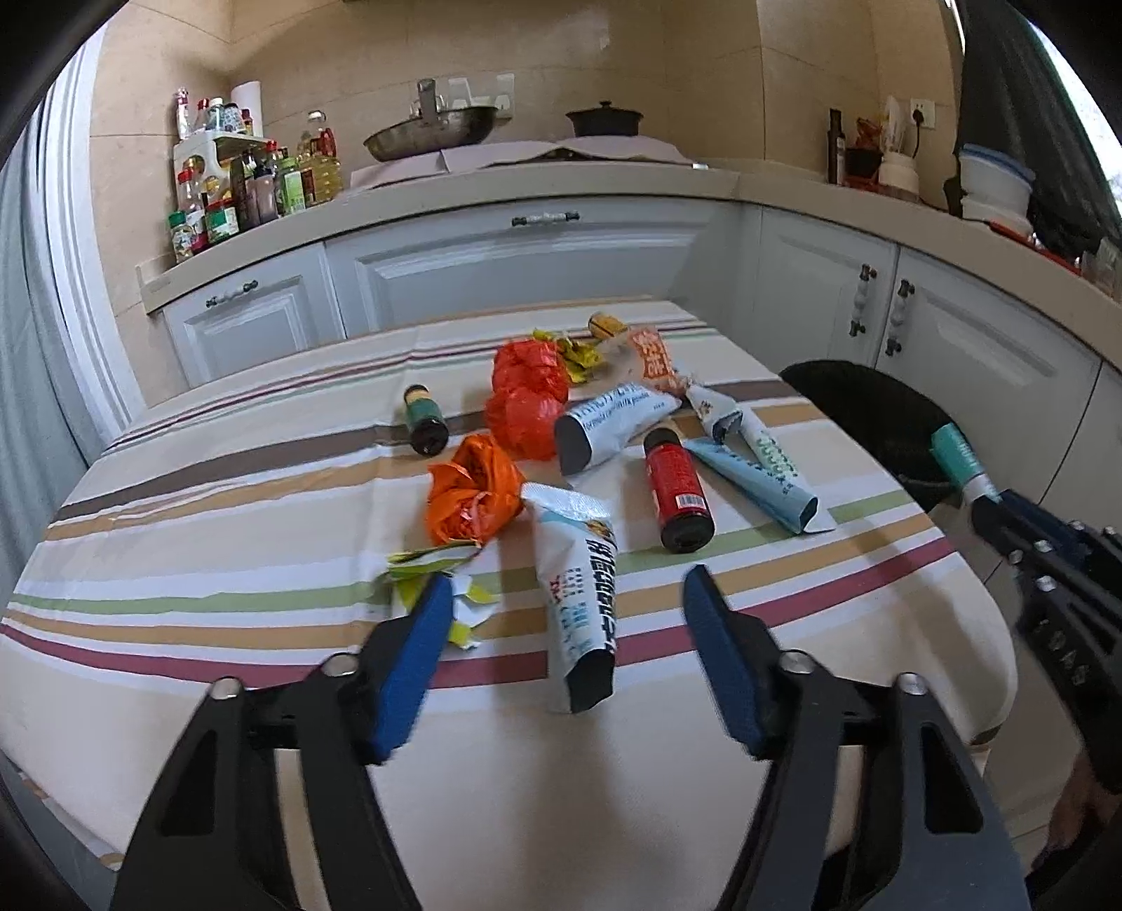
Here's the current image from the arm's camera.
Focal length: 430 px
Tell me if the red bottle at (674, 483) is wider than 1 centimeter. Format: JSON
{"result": true}
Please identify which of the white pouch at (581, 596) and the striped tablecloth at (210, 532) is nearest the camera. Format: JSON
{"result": "white pouch"}
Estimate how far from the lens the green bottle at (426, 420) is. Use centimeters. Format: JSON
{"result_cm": 23.5}
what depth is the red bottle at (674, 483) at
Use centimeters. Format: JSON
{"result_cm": 18.2}
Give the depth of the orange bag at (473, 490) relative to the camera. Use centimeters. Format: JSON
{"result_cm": 17.8}
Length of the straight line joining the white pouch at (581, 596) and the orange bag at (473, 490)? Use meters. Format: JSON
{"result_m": 0.074}
